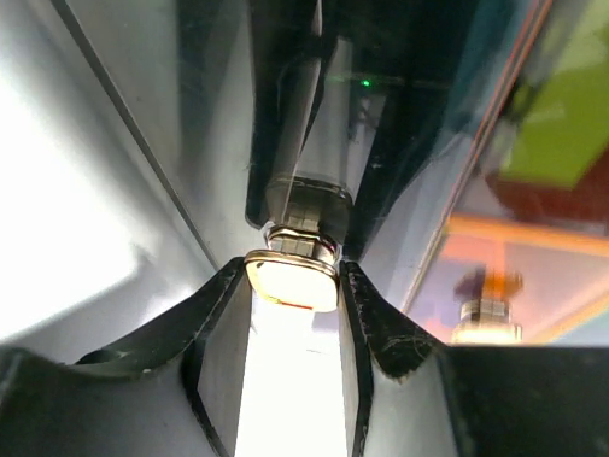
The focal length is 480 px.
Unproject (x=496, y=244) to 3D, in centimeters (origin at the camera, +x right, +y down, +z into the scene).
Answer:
(6.1, 0.5, 15.1)

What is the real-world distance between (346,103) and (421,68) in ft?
0.057

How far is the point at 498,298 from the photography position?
189mm

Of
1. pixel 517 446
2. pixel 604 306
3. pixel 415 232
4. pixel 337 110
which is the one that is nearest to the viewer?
pixel 517 446

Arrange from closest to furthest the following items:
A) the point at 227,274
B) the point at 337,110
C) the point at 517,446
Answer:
1. the point at 517,446
2. the point at 337,110
3. the point at 227,274

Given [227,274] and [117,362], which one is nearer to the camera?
[117,362]

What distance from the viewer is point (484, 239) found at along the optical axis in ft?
0.486

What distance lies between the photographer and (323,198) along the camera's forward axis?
5.24 inches

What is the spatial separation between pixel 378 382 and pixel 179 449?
33 millimetres

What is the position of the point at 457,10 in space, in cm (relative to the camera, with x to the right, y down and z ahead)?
(2.6, -3.7, 7.8)

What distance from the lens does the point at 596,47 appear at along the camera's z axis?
80 mm

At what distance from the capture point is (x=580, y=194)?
0.120 metres

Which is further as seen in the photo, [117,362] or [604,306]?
[604,306]

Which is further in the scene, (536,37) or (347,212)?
(347,212)

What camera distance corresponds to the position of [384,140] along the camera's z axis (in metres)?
0.110

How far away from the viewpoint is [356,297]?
0.108m

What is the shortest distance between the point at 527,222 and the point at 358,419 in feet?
0.280

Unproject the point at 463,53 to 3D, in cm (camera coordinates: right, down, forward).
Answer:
(2.9, -3.2, 8.6)

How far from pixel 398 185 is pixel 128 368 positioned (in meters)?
0.083

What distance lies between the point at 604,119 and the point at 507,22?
3.5cm

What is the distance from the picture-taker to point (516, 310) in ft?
0.652

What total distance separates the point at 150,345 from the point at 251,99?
54mm

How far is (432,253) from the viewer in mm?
160
